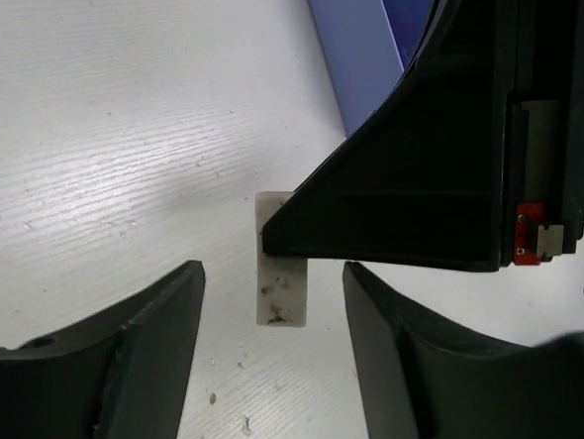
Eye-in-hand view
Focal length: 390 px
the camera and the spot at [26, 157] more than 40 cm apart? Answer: No.
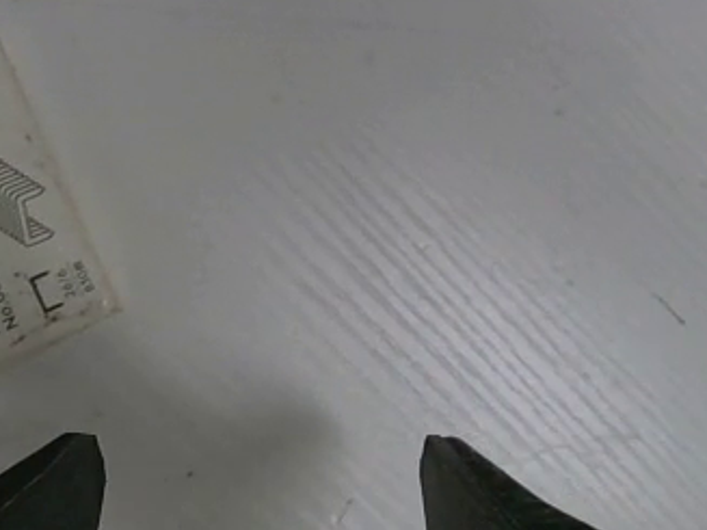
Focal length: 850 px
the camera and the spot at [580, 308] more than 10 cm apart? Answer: Yes.
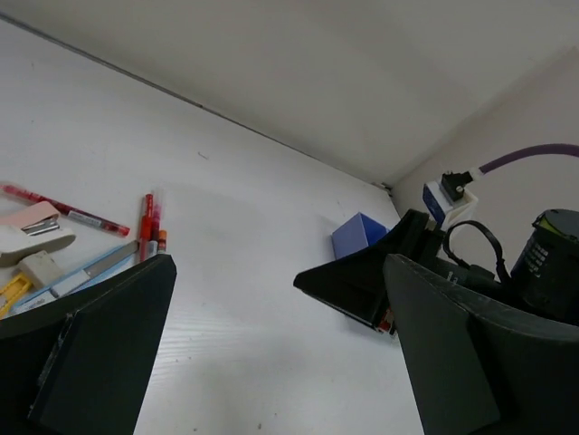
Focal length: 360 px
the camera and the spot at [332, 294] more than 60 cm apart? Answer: No.
